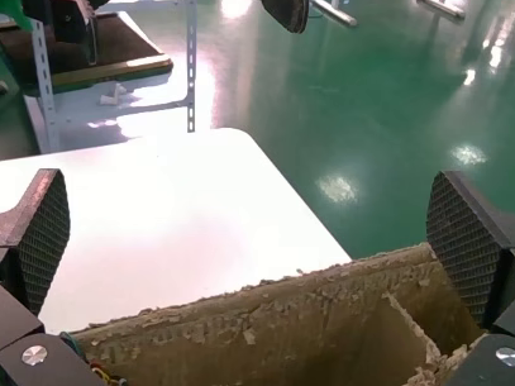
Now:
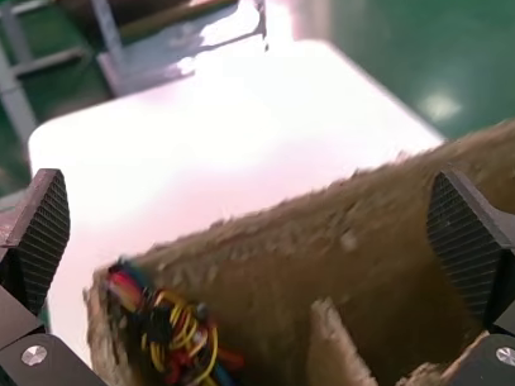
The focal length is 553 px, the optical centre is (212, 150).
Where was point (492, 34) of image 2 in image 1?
[392, 136]
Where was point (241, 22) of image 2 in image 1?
[170, 90]
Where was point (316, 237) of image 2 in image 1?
[224, 331]
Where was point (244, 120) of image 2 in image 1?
[165, 195]
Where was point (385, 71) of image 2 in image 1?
[295, 154]
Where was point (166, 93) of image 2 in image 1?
[93, 155]
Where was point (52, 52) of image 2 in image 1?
out of view
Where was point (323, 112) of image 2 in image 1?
[237, 198]
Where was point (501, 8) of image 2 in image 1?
[402, 114]
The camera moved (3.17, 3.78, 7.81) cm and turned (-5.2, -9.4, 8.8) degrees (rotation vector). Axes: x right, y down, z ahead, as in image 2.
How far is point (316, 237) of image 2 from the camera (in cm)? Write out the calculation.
In image 1: (224, 331)
Lens distortion: small
Corrected for the turn = (224, 331) rotated by (5.2, 9.4, -8.8) degrees = (338, 269)
Disparity in y = 269 - 237 = 32 px
Pixels from centre = 269 - 150 = 119 px
Depth = (focal length * move down - pixels from centre * move ahead) / disparity = (553 * 3.78 - 119 * 7.81) / 32 = (2090.34 - 929.39) / 32 = 1160.95 / 32 = 36.3 cm
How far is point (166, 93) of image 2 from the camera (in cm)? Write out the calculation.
In image 1: (93, 155)
Lens distortion: small
Corrected for the turn = (93, 155) rotated by (5.2, 9.4, -8.8) degrees = (183, 116)
Disparity in y = 116 - 93 = 23 px
Pixels from centre = 116 - 150 = -34 px
Depth = (focal length * move down - pixels from centre * move ahead) / disparity = (553 * 3.78 - (-34) * 7.81) / 23 = (2090.34 - (-265.54)) / 23 = 2355.88 / 23 = 102.4 cm
